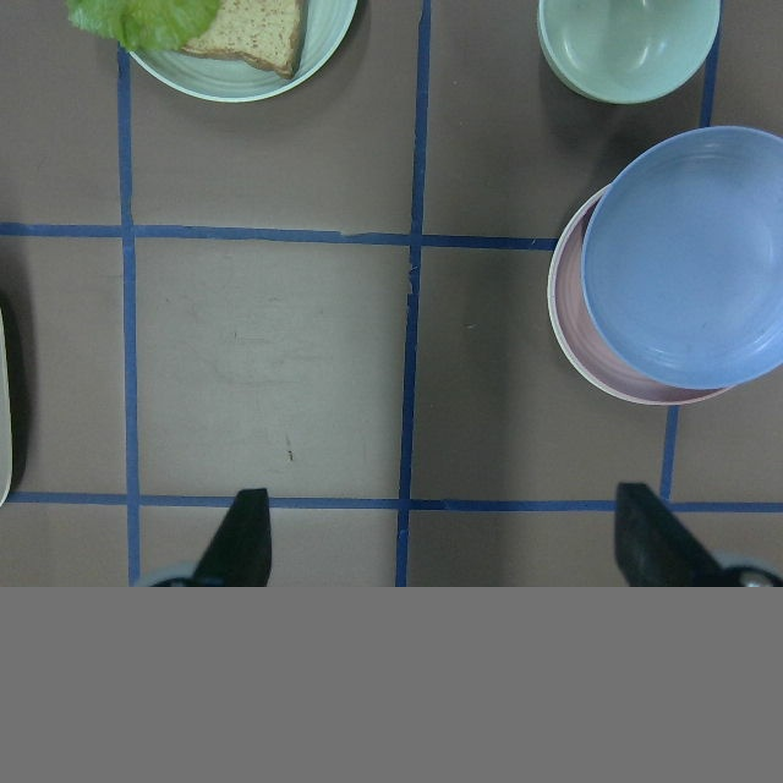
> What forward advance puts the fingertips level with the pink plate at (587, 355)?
around 33 centimeters
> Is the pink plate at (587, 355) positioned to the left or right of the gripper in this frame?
right
